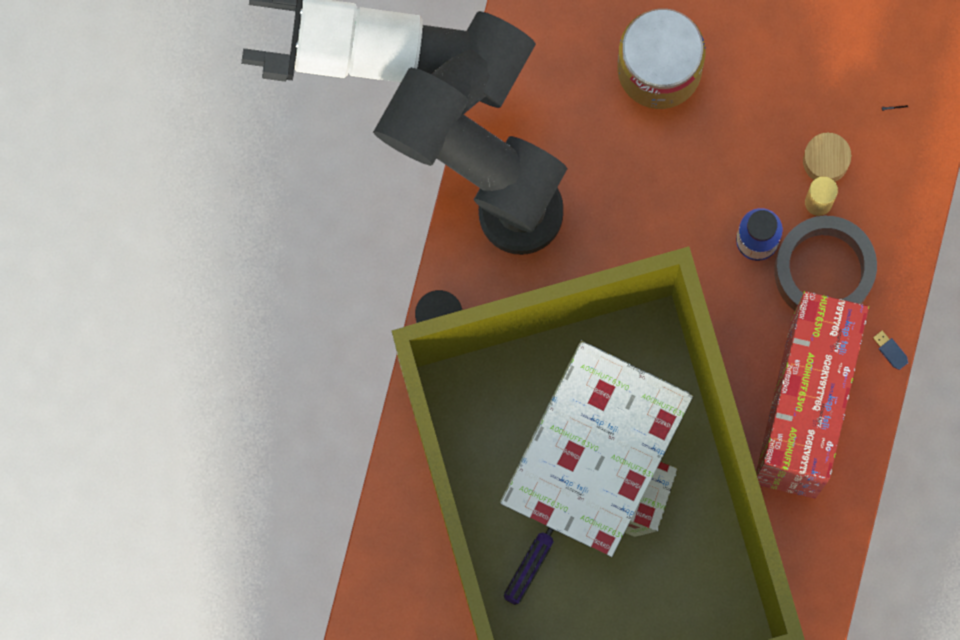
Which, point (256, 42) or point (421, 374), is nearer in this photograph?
point (421, 374)

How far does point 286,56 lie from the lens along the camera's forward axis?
13.339ft

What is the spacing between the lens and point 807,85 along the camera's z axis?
4303 millimetres

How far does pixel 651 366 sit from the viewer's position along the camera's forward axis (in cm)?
426.3

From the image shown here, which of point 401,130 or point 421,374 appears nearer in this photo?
point 401,130

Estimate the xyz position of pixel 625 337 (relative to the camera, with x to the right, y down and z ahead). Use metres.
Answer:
(0.148, 0.018, 4.267)

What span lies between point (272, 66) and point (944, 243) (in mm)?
1148

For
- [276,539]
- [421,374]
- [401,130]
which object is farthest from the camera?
[276,539]

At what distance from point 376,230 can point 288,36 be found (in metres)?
0.255

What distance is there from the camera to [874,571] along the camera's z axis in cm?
486.9

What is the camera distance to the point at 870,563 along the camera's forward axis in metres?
4.871

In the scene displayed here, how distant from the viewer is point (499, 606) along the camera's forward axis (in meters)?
4.232

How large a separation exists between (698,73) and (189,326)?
3.067ft

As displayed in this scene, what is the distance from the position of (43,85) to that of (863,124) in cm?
112.8

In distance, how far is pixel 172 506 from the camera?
4.889 meters

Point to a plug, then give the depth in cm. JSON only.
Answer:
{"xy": [891, 351], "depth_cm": 425.6}

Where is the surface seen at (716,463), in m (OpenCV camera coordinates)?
(0.240, 0.145, 4.249)

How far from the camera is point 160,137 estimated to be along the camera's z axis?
16.236ft
